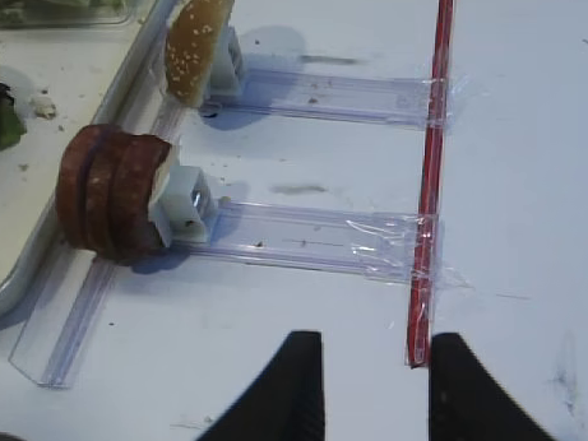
- the patties measured length: 65 mm
- the patties distance from lens: 288 mm
